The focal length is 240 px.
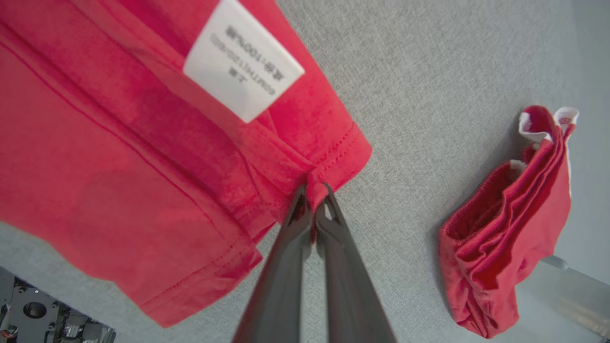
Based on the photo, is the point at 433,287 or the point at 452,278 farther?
the point at 433,287

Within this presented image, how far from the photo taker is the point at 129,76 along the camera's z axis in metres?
0.089

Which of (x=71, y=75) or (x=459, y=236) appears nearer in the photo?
(x=71, y=75)

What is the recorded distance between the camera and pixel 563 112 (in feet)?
0.573

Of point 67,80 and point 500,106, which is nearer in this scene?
point 67,80

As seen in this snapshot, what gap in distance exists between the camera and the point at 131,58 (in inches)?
3.44

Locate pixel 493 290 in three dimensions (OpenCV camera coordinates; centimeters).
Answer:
(12.0, 7.7, 14.4)

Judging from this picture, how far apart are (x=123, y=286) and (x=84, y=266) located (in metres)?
0.020

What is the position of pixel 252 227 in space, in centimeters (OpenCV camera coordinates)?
(-2.5, 2.9, 11.6)

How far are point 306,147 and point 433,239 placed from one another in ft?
0.480

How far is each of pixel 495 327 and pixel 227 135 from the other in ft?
0.831

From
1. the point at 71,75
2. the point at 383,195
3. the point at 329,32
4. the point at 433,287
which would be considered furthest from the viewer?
the point at 433,287

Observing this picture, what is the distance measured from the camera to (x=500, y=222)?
0.155m

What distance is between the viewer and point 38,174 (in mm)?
88

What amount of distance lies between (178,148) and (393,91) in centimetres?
11.9

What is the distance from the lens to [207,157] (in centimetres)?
10.5

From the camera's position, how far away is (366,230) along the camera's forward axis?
161mm

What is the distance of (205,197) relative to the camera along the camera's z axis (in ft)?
0.345

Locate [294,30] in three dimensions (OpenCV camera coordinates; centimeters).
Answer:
(-0.4, -6.5, 11.0)

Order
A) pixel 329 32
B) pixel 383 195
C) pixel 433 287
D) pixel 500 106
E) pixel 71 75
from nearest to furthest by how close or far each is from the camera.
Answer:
pixel 71 75 < pixel 329 32 < pixel 383 195 < pixel 500 106 < pixel 433 287

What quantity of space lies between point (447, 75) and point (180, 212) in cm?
17.4

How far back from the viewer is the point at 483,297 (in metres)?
0.163

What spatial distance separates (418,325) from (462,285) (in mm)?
65
